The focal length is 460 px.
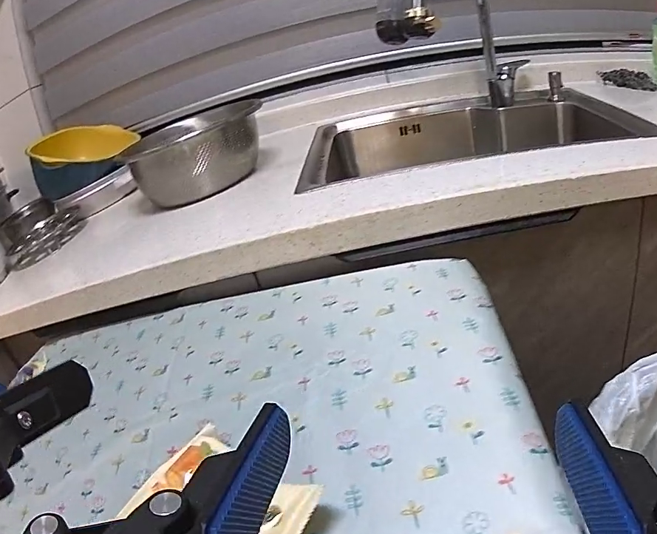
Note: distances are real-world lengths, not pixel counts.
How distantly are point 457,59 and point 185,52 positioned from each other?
2.127ft

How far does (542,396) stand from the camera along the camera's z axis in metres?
0.655

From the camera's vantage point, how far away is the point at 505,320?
0.581 m

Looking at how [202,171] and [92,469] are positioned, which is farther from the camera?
[202,171]

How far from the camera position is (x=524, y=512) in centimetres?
22.7

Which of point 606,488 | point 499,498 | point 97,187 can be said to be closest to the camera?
point 606,488

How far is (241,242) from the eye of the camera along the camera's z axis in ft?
1.733

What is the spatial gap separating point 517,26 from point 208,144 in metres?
0.767

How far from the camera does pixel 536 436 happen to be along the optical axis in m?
0.274

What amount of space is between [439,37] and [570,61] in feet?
1.048

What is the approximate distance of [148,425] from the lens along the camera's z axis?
0.399m

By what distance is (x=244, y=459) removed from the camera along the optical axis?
0.095m

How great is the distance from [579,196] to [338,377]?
345 mm

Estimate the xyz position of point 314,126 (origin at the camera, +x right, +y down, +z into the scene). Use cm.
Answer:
(-3.9, -30.6, 97.9)

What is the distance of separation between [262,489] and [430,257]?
0.453 meters

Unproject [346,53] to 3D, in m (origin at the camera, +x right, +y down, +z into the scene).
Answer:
(0.023, -0.493, 0.984)

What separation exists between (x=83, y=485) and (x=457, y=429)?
0.343 meters

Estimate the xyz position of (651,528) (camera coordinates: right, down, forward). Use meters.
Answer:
(0.056, 0.048, 0.057)

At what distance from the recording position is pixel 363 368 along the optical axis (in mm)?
385

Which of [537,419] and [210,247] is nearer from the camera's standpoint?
[537,419]

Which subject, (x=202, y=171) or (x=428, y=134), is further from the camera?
(x=428, y=134)

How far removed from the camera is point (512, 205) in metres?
0.486

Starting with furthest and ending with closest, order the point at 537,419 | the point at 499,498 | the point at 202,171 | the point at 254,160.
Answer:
the point at 254,160
the point at 202,171
the point at 537,419
the point at 499,498
